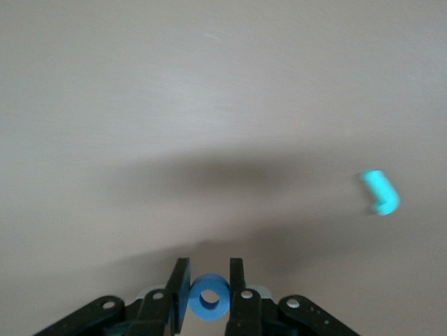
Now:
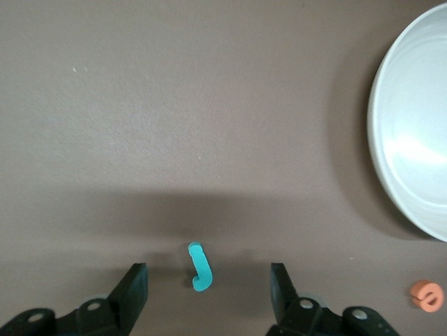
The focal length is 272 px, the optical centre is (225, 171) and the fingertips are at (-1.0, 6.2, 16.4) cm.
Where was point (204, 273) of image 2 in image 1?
[388, 196]
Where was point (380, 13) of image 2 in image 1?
out of view
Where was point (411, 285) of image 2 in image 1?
out of view
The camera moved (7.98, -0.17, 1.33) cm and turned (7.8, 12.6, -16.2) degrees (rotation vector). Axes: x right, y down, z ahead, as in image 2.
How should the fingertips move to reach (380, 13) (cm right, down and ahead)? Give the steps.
Match in image 1: out of view, so can't triangulate
Estimated depth ≈ 23.5 cm
Right of the camera ≈ 13.5 cm
Down from the camera ≈ -13.8 cm
Offset = (right, down, depth) − fingertips = (13.5, -13.8, 23.5) − (-1.0, 6.2, 16.4) = (14.5, -20.0, 7.1) cm
Would the fingertips close on that exact spot? no
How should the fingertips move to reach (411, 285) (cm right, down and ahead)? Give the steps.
Match in image 1: out of view, so can't triangulate
Estimated depth ≈ 24.7 cm
Right of the camera ≈ 17.1 cm
Down from the camera ≈ 10.5 cm
Offset = (right, down, depth) − fingertips = (17.1, 10.5, 24.7) − (-1.0, 6.2, 16.4) = (18.1, 4.3, 8.3) cm
Would the fingertips close on that exact spot? no
